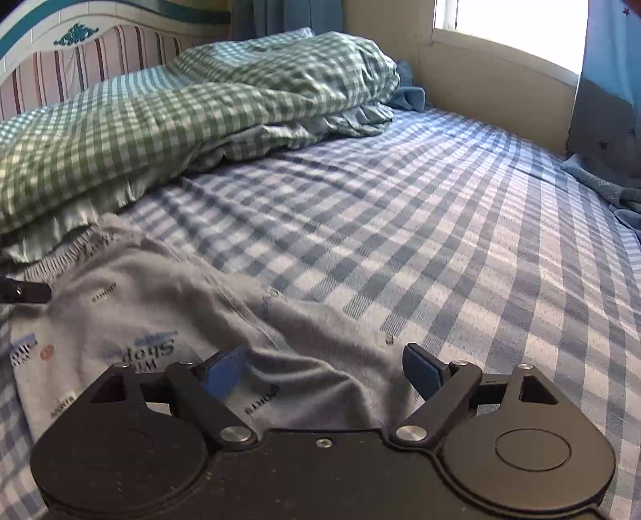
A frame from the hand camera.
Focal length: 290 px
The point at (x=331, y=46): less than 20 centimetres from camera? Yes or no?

no

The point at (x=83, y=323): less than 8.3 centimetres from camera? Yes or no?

no

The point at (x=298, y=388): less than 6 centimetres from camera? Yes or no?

no

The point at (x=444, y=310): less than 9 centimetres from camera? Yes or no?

no

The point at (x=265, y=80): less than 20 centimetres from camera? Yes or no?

no

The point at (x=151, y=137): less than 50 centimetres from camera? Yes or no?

yes

